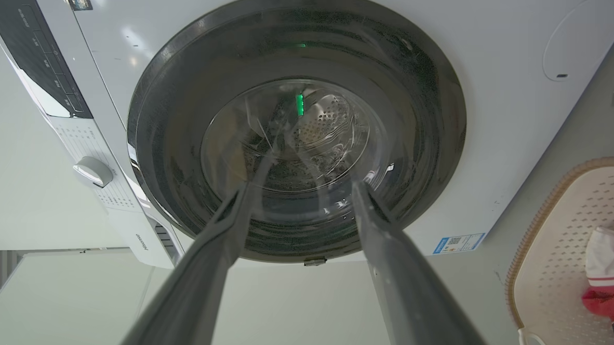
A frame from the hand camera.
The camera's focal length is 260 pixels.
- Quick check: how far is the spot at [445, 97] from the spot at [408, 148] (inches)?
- 3.4 inches
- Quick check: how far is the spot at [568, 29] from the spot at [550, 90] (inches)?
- 3.5 inches
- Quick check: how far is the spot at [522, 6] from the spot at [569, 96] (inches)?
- 8.0 inches
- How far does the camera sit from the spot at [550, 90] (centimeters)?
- 39.7 centimeters
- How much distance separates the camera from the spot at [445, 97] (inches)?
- 13.3 inches
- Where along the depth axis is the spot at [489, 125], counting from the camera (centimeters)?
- 41.9 centimeters
